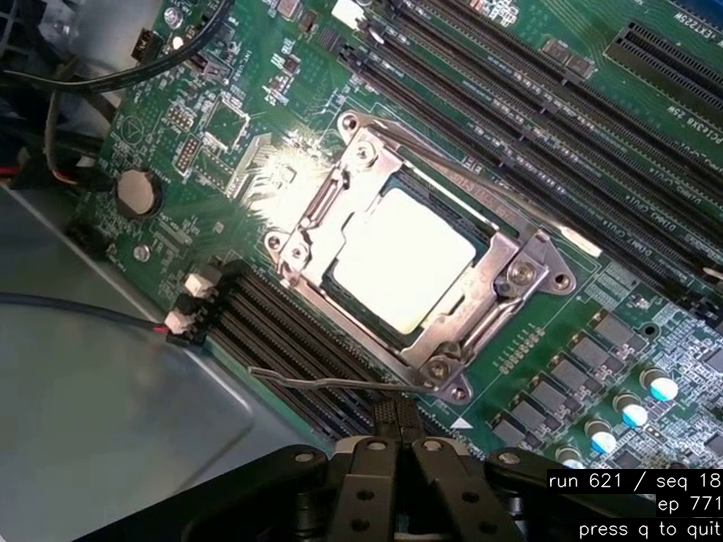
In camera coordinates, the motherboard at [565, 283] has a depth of 149mm.
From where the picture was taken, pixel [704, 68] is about 124mm away.
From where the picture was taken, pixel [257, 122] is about 174mm away.
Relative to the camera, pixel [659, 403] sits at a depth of 146mm.
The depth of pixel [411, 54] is 148mm.
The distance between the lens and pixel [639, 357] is 145mm.
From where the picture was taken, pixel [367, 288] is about 163mm away.
